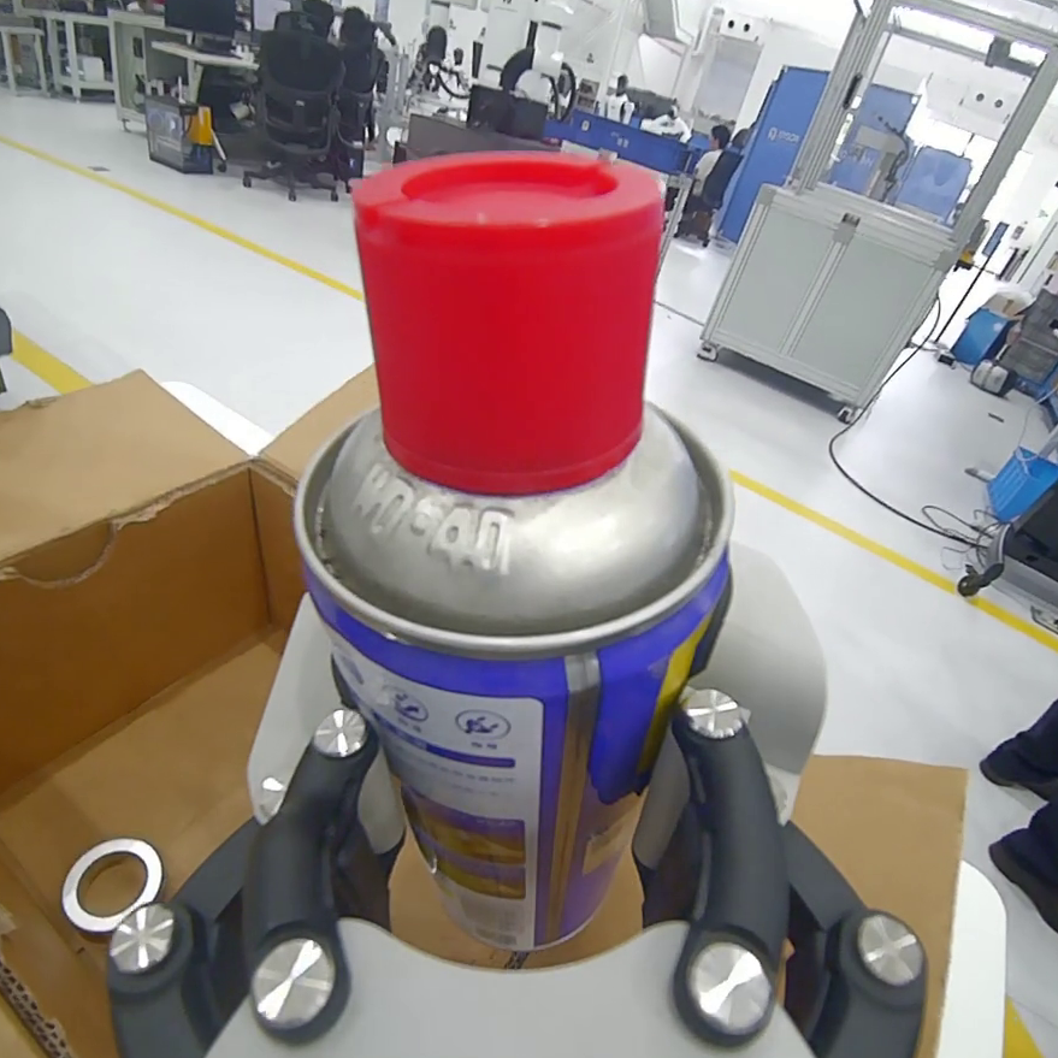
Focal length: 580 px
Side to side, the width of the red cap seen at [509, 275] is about 3.2 cm.
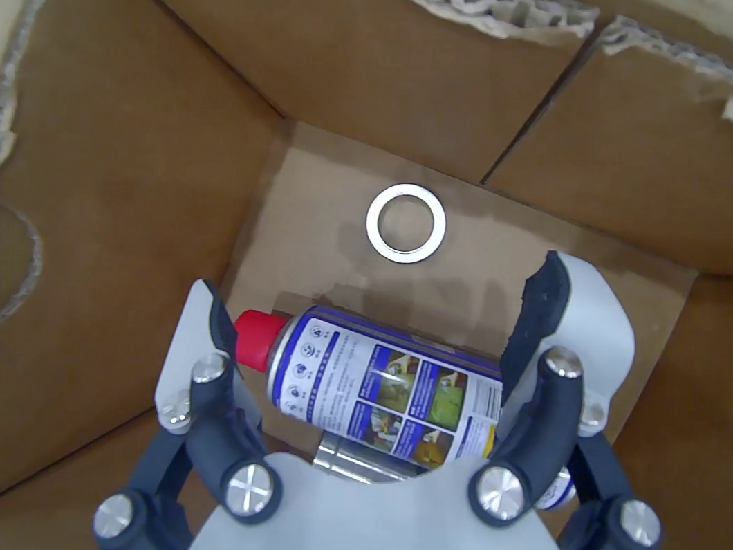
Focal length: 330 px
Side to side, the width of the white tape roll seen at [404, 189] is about 5.2 cm.
